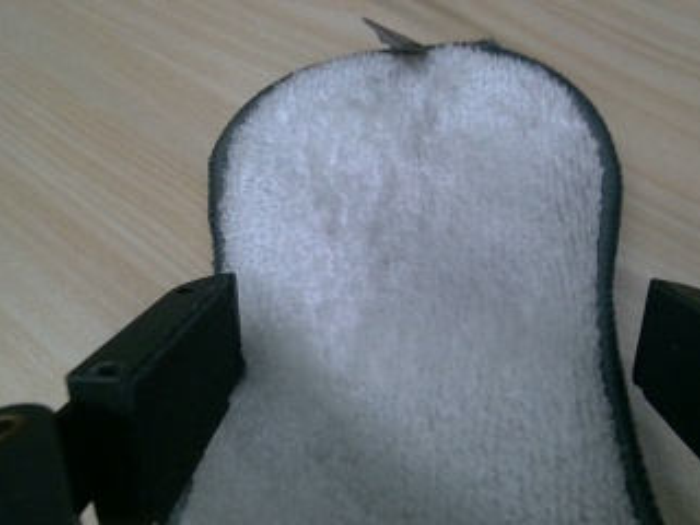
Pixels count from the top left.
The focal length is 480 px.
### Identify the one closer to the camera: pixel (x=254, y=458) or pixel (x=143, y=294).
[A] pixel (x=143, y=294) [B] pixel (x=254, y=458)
[B] pixel (x=254, y=458)

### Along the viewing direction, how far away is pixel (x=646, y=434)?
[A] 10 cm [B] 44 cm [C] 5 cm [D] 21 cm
[A] 10 cm

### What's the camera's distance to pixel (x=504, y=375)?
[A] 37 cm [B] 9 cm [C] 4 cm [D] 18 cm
[B] 9 cm

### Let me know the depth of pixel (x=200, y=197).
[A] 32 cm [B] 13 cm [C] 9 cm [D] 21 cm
[B] 13 cm

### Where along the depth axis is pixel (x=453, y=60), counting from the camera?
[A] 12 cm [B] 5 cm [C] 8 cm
[A] 12 cm

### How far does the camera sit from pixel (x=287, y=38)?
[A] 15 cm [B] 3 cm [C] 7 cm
[A] 15 cm

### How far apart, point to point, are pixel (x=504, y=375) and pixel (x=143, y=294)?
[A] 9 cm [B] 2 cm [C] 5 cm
[A] 9 cm

